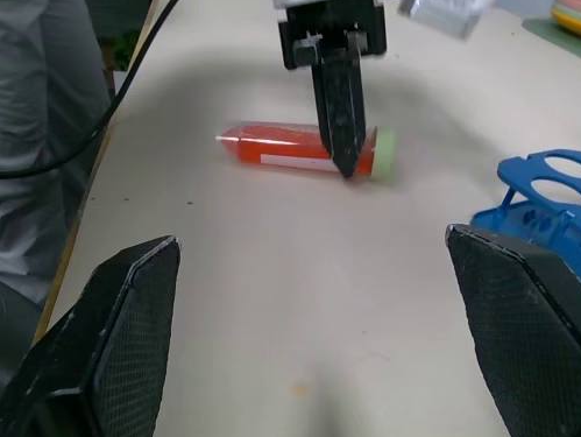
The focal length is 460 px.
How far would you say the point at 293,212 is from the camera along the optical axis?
0.859ft

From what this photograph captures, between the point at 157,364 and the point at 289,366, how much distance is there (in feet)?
0.373

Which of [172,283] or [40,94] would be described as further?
[40,94]

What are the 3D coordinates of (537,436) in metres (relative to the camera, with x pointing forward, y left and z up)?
(0.071, -0.037, -0.033)

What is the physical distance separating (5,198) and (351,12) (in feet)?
2.493

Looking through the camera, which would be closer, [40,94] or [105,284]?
[105,284]

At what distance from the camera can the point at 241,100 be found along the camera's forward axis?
0.367m

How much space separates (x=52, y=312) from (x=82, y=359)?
0.510ft

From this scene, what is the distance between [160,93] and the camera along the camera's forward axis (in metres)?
0.364

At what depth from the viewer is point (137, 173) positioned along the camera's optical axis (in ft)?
0.910

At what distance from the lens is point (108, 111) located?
33.3cm

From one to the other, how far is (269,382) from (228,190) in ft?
0.414

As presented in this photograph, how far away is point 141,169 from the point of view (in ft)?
0.922

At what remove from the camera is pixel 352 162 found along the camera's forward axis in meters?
0.275

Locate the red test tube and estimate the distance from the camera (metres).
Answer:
(290, 149), 0.284 metres

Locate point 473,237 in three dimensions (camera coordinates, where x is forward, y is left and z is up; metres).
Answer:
(0.092, -0.036, -0.004)

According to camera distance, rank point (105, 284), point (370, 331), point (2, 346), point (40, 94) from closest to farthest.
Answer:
point (105, 284) < point (370, 331) < point (2, 346) < point (40, 94)

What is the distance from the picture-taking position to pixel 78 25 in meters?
0.829
